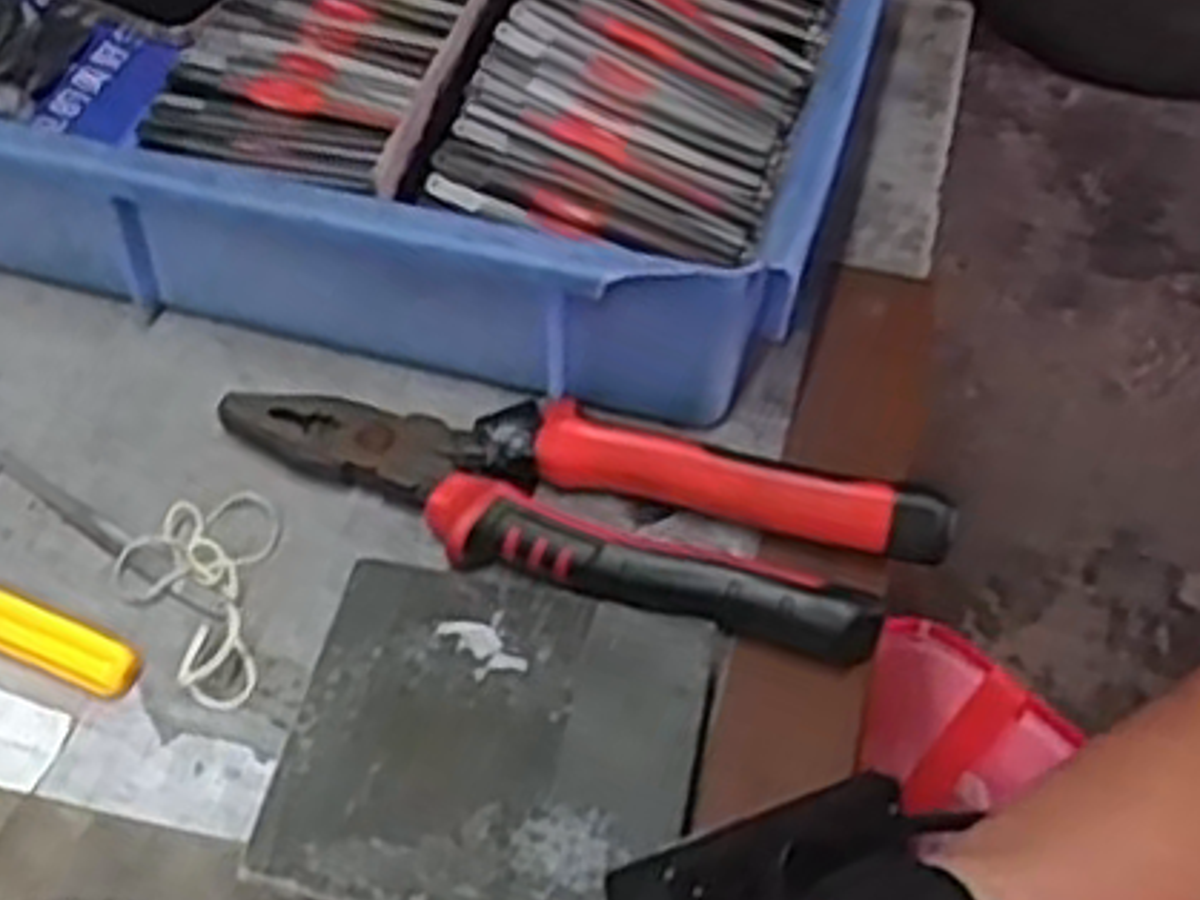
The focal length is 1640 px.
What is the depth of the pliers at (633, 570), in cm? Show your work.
Opposite edges: (229, 394), (935, 561)
Physical size across the line of sight ≈ 22.1 cm
Size in the image = √((935 - 229)² + (561 - 394)²) = 725 px
Depth = focal length × physical size / size in the image = 1640 × 22.1 / 725 = 50.0 cm
